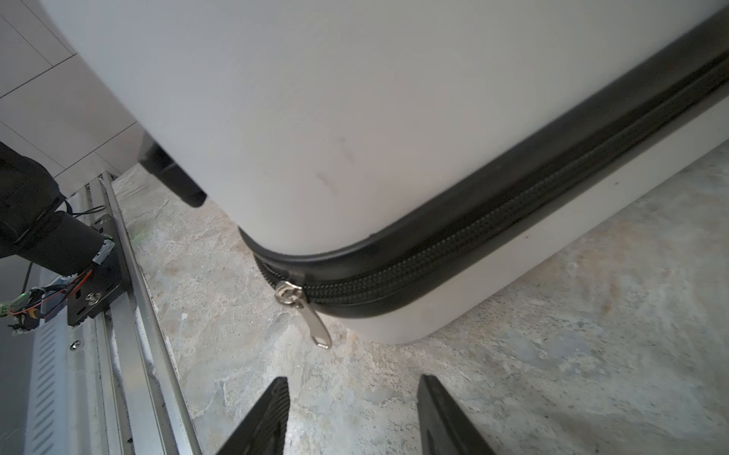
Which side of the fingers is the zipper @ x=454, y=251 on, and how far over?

1.4in right

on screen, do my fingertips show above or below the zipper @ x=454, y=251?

below

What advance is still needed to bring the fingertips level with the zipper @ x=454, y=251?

roughly 0.7in

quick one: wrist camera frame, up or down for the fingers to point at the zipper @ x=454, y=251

up

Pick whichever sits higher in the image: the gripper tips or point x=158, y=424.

the gripper tips

